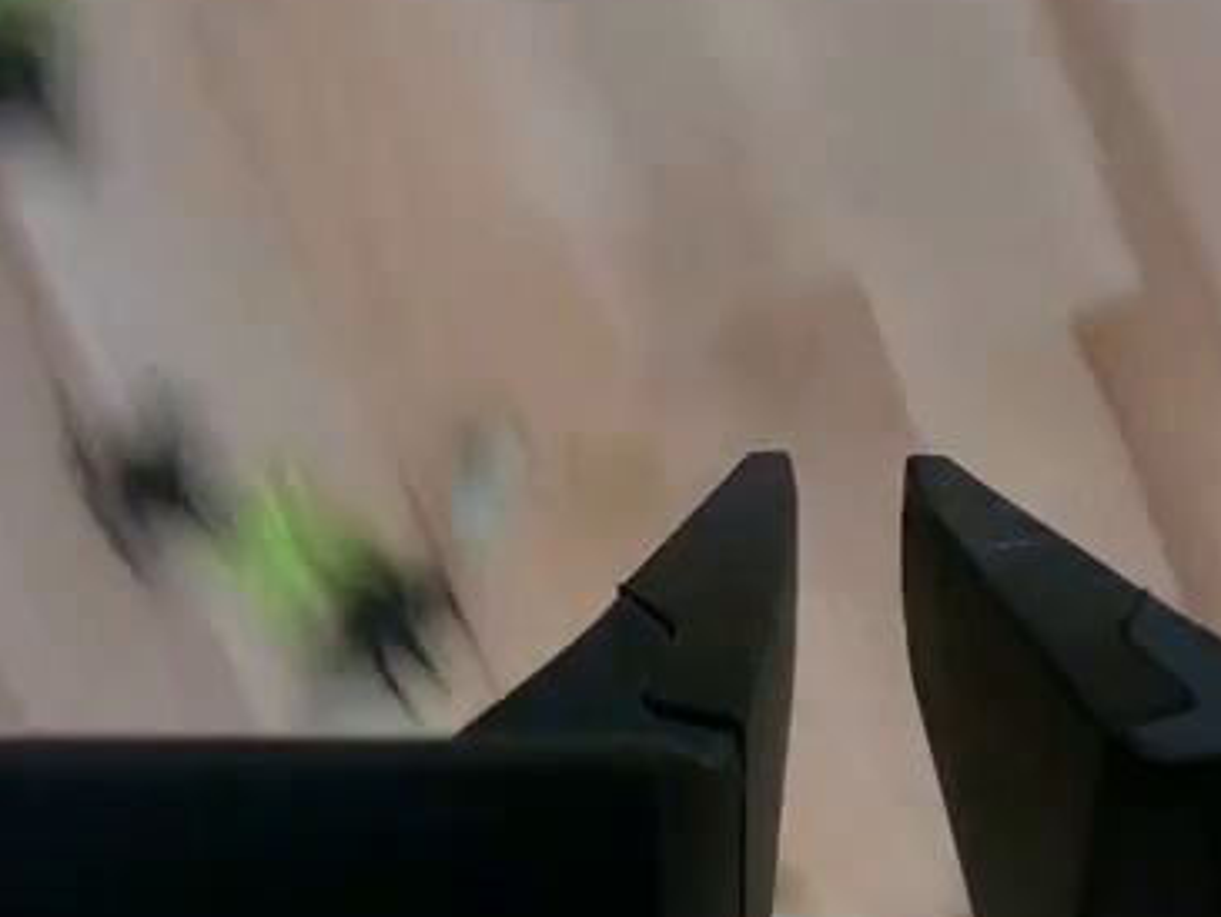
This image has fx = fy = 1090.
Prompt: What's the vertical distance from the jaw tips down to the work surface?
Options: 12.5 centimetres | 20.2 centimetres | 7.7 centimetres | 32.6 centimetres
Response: 7.7 centimetres

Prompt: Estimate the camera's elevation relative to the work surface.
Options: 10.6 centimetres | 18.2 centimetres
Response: 18.2 centimetres

